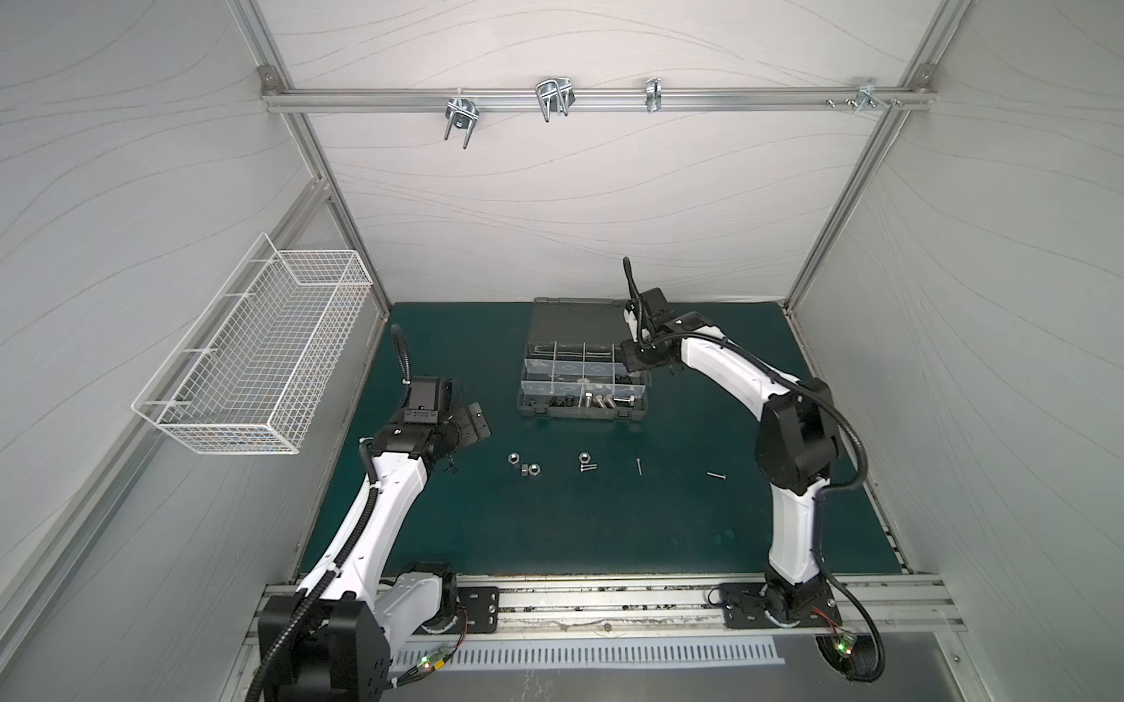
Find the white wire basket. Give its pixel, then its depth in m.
(297, 302), 0.805 m
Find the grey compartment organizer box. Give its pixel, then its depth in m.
(568, 370), 1.061 m
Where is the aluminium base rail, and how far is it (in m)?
(682, 611), 0.760 m
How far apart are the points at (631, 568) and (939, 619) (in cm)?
53.6
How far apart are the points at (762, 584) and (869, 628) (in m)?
0.17
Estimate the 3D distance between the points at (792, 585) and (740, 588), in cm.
14.7
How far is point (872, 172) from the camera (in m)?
0.95
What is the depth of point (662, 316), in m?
0.76
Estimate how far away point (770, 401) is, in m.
0.54
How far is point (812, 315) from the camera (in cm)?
122.4
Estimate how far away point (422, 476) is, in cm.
55.3
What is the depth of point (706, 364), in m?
0.66
